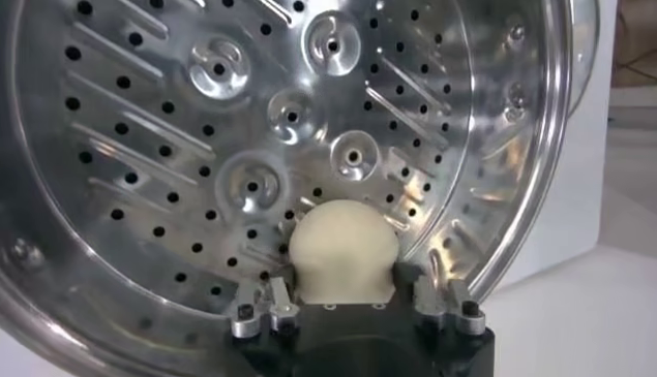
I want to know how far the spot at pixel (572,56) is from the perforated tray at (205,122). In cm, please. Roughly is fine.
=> 21
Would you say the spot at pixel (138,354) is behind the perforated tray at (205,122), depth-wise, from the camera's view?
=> No
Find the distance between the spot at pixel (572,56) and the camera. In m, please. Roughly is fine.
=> 0.19
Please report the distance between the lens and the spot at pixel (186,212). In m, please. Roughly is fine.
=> 0.22
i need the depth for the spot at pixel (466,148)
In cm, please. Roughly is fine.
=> 26
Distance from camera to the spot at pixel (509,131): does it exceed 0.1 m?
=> Yes
